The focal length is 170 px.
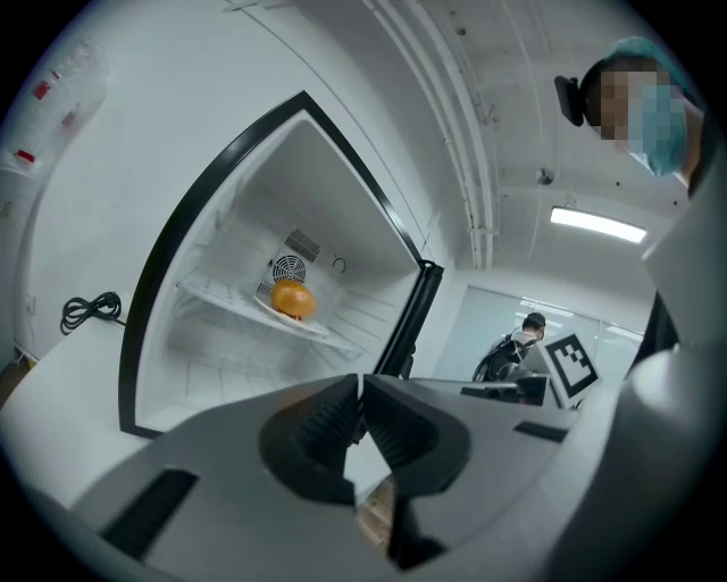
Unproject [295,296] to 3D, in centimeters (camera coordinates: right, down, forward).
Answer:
(-11.4, 0.7, 27.7)

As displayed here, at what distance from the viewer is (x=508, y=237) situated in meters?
2.254

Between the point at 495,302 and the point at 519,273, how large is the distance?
65.8 centimetres

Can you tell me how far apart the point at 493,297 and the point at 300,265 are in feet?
9.745

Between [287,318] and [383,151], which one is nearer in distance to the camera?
[287,318]

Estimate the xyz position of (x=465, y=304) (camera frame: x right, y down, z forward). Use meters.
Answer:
(1.647, 0.194, 2.546)

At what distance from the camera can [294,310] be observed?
278 mm

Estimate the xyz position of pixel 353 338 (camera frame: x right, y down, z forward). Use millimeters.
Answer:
(-25, 113, 412)

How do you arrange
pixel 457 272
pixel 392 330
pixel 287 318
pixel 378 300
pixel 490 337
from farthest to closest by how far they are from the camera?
pixel 457 272
pixel 490 337
pixel 378 300
pixel 392 330
pixel 287 318

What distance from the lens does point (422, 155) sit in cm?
130.9

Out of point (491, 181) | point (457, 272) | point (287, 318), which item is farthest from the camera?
point (457, 272)

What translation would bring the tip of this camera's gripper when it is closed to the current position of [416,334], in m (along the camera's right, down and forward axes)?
(0.109, 0.042, 0.257)

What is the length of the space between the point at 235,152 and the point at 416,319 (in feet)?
1.309

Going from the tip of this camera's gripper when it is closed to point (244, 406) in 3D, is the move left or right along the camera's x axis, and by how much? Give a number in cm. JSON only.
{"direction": "left", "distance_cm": 5.8}

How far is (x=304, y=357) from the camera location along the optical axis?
460mm

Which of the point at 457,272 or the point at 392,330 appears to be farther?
the point at 457,272

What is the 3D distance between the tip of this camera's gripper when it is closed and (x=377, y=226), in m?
0.261

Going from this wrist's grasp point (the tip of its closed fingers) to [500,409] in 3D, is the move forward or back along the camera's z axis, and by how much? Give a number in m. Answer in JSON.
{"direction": "back", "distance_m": 0.059}

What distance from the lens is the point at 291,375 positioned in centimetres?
42.2

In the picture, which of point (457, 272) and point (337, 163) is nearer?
point (337, 163)

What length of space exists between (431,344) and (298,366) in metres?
2.354

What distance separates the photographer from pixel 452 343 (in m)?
2.413

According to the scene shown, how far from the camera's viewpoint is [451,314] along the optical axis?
8.406ft

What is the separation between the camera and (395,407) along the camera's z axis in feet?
0.243

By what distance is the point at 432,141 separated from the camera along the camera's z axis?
1.347 metres

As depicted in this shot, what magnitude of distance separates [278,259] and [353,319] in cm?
23.2

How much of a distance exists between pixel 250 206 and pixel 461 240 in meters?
2.885
